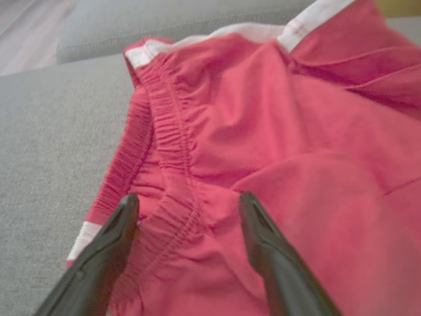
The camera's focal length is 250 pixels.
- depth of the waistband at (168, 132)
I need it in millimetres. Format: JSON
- {"estimate_mm": 142}
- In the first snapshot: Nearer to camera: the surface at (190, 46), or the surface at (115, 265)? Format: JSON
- {"estimate": "surface at (115, 265)"}
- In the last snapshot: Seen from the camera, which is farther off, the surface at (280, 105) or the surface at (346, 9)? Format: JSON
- {"estimate": "surface at (346, 9)"}
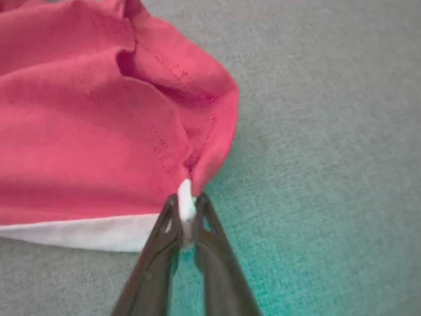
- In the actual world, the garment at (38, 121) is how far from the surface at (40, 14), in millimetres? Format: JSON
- {"estimate_mm": 48}
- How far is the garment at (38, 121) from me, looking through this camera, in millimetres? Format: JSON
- {"estimate_mm": 102}
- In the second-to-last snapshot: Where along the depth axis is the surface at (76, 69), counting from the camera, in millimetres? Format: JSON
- {"estimate_mm": 268}
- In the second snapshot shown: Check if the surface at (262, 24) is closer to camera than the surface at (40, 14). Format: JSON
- {"estimate": false}
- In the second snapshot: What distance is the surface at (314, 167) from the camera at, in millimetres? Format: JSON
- {"estimate_mm": 120}
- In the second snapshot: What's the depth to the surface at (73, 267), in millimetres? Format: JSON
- {"estimate_mm": 89}
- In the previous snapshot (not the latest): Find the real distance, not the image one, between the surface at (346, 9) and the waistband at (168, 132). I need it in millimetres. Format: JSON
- {"estimate_mm": 143}
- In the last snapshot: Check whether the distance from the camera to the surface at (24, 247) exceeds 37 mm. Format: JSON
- {"estimate": true}
